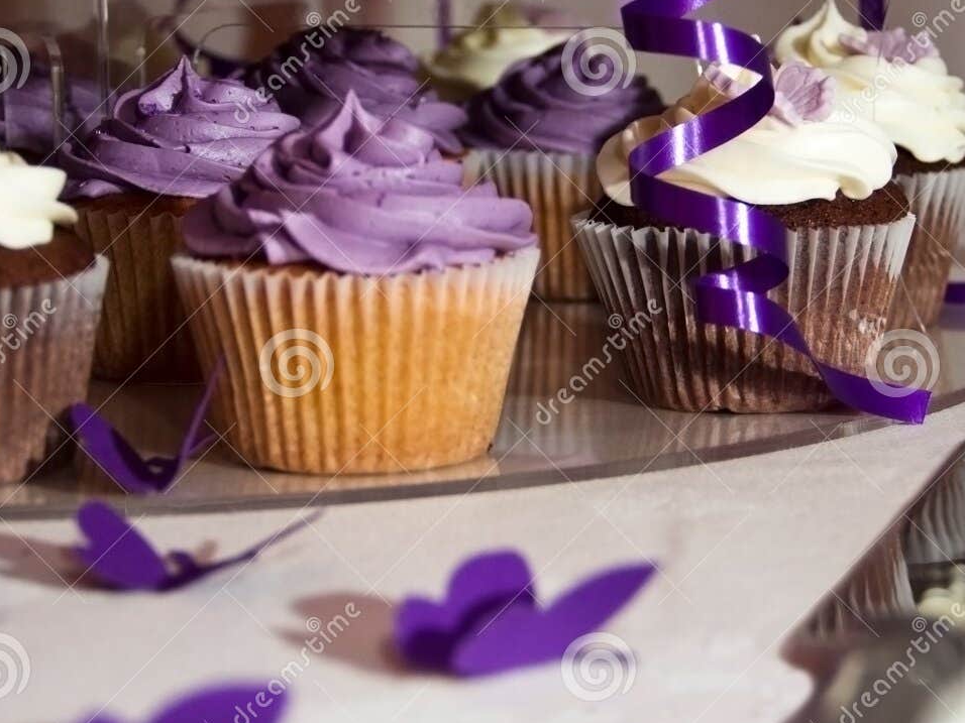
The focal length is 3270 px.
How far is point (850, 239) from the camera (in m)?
0.668
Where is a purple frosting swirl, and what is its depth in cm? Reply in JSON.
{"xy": [358, 202], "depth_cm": 62.1}
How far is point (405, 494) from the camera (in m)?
0.616
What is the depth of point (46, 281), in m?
0.611
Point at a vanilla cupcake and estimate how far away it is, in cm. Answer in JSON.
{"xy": [814, 215], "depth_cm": 66.6}
